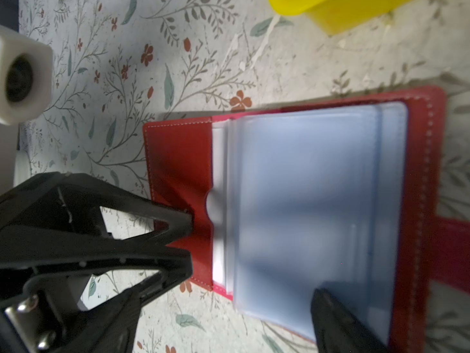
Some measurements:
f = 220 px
what side of the yellow tray at (338,8) is the gripper on, horizontally speaking, in this image?
left

In this wrist-camera shot, is the yellow tray at (338,8) to the right or the left of the red card holder at (177,140)?
right

Would the gripper's fingertips be past the yellow tray at (338,8) after a 1 centimeter push forward?
no

Considering only up and down in the image, which one takes the gripper toward the yellow tray at (338,8)?
up

